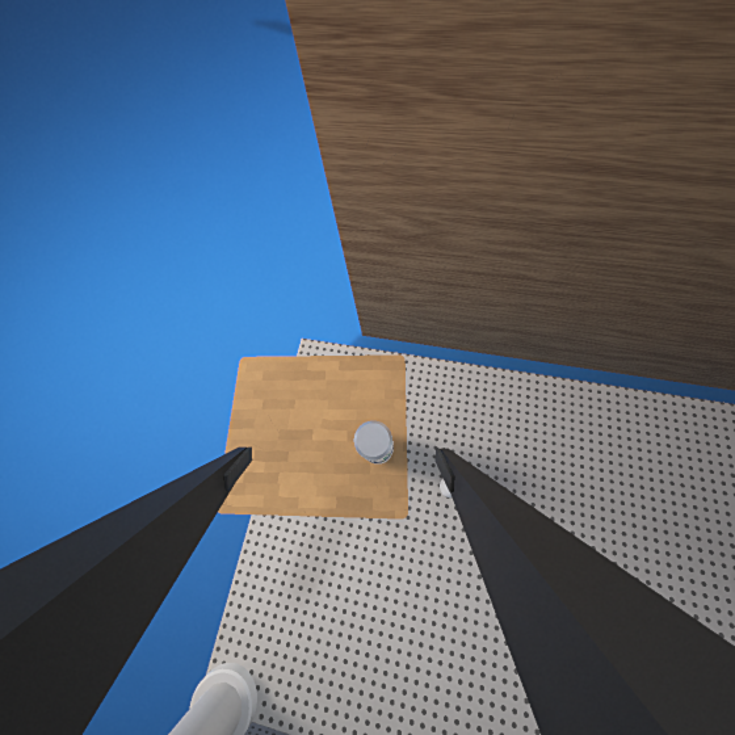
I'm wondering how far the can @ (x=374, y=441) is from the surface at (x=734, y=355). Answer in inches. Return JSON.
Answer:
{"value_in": 49.1}
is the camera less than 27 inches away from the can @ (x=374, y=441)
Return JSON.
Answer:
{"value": true}
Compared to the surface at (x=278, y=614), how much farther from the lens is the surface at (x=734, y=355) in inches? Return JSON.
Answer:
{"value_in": 19.2}
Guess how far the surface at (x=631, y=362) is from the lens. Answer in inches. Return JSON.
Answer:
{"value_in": 45.4}
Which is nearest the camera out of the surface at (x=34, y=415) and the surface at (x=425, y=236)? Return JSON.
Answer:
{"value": "surface at (x=425, y=236)"}
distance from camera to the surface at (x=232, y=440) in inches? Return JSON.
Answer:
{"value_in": 23.1}
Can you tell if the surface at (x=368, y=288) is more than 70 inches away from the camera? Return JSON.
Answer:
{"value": false}
